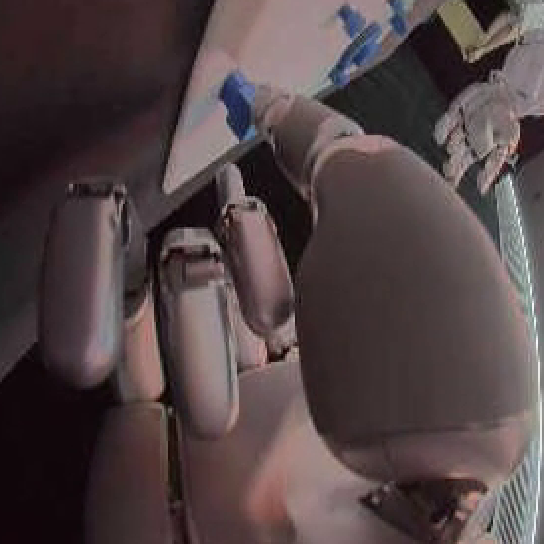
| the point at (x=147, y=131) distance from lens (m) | 0.118 |
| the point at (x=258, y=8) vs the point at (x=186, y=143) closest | point at (x=258, y=8) |
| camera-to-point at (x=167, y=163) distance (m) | 0.163 |
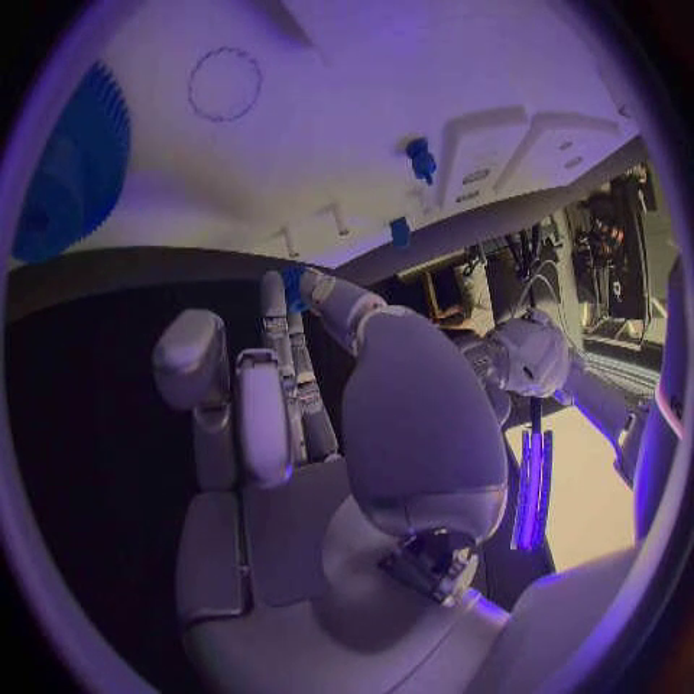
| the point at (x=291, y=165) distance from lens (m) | 0.084 |
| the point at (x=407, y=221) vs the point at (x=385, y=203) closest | point at (x=385, y=203) |
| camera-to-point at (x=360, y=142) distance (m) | 0.083 |
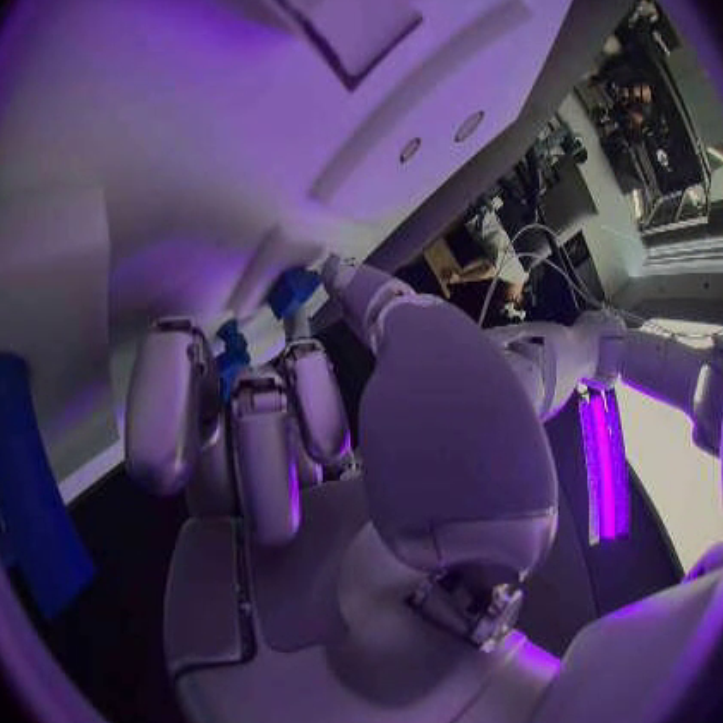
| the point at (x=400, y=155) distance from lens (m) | 0.089 |
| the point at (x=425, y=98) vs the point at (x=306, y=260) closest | point at (x=425, y=98) |
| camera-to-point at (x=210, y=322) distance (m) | 0.109 |
